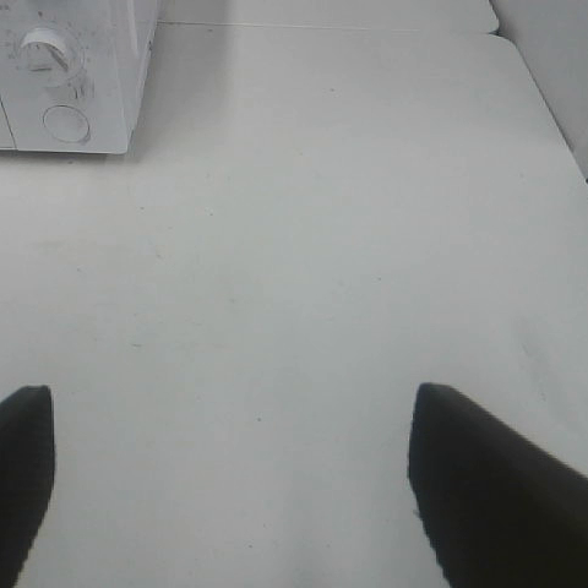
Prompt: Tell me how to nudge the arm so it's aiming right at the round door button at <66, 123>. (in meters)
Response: 0.125 to the left; 0.008 up

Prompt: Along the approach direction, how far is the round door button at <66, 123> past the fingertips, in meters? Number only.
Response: 0.403

